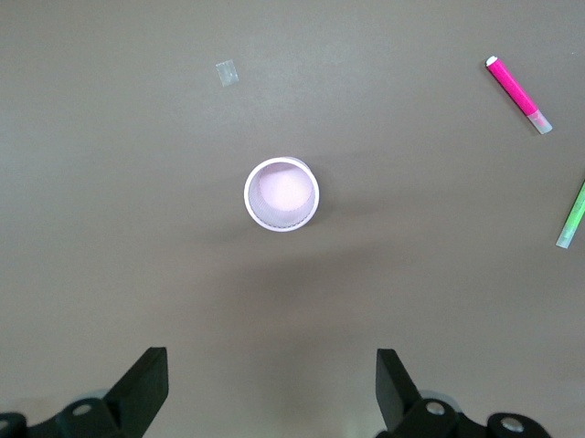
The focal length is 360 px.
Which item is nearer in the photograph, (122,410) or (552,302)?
(122,410)

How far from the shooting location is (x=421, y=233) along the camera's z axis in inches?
20.74

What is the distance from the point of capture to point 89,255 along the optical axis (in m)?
0.542

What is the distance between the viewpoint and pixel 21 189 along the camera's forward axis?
520 mm

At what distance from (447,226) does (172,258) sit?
0.417 meters

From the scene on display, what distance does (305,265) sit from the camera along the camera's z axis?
54.1cm

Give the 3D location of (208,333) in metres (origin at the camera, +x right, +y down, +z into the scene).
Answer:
(-0.139, 0.178, 0.570)

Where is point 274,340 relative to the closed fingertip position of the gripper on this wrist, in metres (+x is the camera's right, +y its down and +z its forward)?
(-0.023, 0.128, 0.407)

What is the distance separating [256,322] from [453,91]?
17.58 inches

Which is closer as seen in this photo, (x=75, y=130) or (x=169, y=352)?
(x=75, y=130)

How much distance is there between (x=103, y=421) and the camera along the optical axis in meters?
0.099

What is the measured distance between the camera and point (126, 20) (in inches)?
18.38

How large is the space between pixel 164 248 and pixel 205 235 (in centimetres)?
6.8

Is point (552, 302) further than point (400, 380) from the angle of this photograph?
Yes

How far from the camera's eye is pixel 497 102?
0.484 meters

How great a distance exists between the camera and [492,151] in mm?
498

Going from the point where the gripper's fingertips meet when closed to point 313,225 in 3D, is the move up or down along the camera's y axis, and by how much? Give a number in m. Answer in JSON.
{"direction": "up", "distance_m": 0.058}

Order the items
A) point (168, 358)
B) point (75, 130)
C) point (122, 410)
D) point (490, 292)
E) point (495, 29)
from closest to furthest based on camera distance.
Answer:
point (122, 410), point (495, 29), point (75, 130), point (490, 292), point (168, 358)

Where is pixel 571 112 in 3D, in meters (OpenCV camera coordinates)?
(0.381, -0.153, 0.485)

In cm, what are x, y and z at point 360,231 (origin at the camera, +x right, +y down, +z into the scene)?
(9.7, 1.2, 52.8)

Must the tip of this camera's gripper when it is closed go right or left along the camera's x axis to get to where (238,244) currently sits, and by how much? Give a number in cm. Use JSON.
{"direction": "left", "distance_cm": 7.6}

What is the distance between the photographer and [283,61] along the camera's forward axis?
476 millimetres

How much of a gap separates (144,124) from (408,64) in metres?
0.372

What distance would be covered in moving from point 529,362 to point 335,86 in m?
0.537

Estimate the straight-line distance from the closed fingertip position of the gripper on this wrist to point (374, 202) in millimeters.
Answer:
386

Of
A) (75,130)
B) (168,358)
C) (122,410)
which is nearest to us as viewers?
(122,410)

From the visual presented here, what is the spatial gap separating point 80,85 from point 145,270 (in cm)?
27.9
